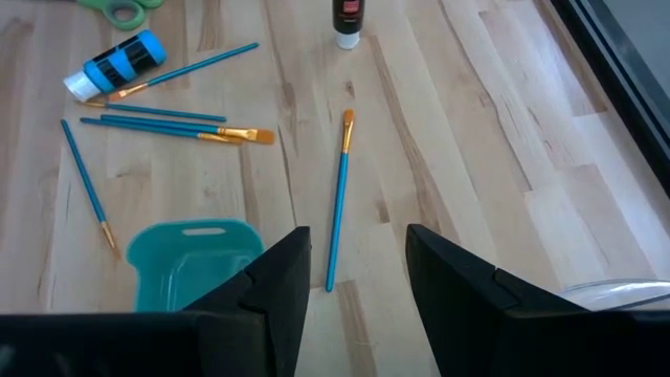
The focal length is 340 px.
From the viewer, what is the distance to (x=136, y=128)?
351 mm

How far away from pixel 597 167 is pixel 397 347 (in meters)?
0.269

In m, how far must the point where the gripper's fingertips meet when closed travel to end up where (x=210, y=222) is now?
0.186

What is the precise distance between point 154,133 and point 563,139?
42.5 centimetres

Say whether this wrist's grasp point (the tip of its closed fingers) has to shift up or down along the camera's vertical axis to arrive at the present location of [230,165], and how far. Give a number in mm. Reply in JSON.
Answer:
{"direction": "up", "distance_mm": 38}

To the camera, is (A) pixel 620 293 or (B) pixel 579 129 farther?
(B) pixel 579 129

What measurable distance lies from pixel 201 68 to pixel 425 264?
1.222 feet

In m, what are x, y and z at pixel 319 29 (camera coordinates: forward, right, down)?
(0.404, -0.016, -0.185)

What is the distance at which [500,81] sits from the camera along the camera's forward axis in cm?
37.9

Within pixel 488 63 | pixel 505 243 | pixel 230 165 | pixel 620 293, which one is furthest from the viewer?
pixel 488 63

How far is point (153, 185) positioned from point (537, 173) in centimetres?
37.9

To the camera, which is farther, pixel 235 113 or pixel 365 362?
pixel 235 113

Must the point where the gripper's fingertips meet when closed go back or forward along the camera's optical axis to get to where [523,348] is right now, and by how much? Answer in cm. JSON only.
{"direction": "back", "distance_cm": 5.7}

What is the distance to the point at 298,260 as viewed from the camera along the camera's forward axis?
0.275 feet

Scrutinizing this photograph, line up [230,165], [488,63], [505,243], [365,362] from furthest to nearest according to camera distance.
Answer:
[488,63]
[230,165]
[505,243]
[365,362]

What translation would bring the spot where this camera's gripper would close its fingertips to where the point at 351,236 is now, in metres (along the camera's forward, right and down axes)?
(0.205, 0.006, 0.028)

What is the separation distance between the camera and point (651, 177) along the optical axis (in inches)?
13.25

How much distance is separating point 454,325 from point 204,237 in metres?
0.244

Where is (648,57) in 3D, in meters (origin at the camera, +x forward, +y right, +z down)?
(0.386, 0.359, -0.146)

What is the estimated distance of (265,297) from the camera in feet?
0.208

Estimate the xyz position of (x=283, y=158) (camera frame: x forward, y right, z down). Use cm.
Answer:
(34.2, -5.0, -2.7)

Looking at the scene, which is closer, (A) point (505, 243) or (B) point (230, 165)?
(A) point (505, 243)

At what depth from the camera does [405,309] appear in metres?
0.291

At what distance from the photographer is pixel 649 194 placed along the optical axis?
1.083 ft

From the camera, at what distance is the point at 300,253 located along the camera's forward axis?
3.39 inches

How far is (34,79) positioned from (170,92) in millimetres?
155

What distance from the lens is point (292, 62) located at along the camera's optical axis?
15.19 inches
